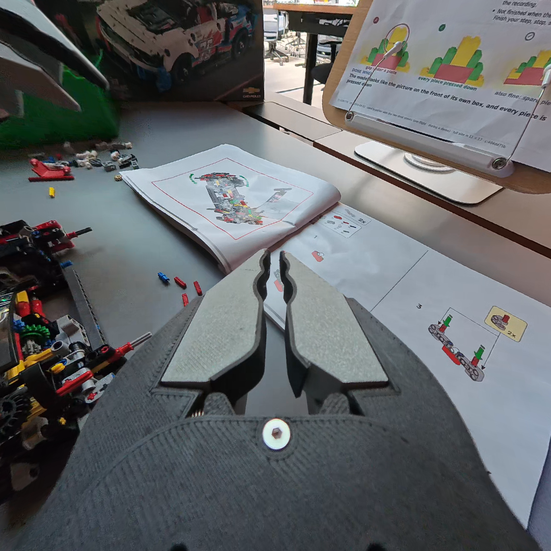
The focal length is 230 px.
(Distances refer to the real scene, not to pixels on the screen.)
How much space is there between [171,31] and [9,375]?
699mm

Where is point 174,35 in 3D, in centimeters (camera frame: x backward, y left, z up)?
(-50.7, 22.2, 52.8)

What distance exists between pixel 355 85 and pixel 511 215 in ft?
0.885

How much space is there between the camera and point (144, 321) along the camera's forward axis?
0.200 metres

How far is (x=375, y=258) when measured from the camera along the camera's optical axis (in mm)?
251

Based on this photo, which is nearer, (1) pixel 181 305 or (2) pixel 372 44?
(1) pixel 181 305

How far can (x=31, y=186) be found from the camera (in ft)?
1.101

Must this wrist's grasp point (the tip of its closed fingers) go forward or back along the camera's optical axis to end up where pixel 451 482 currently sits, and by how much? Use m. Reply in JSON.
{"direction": "back", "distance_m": 0.109}

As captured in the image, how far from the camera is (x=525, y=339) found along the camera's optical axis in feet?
0.635

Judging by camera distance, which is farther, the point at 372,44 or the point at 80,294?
the point at 372,44

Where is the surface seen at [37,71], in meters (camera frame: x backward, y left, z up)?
(-0.163, 0.168, 0.144)

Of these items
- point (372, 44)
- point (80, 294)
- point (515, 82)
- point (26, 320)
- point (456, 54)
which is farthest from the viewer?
point (372, 44)

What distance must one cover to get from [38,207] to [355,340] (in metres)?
0.419

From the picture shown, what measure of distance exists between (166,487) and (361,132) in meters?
0.376

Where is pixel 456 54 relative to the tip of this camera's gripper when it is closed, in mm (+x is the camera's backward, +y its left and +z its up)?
(-107, -203, 234)

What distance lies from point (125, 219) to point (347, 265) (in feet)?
0.900

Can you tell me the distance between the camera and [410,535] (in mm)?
38

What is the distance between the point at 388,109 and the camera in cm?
29.2

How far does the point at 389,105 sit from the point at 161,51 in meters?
0.547

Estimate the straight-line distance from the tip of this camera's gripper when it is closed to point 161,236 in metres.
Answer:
0.182

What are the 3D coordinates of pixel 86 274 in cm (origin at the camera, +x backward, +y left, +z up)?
(-23.3, 19.1, 0.1)

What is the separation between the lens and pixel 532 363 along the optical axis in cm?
18.1

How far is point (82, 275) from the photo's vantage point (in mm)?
232

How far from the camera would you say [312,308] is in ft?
0.296

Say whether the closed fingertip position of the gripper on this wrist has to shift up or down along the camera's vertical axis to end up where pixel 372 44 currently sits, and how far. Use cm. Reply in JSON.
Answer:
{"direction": "up", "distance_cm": 27.9}

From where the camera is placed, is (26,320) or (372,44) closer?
(26,320)

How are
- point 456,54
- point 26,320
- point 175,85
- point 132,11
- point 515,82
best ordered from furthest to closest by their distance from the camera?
point 175,85
point 132,11
point 456,54
point 515,82
point 26,320
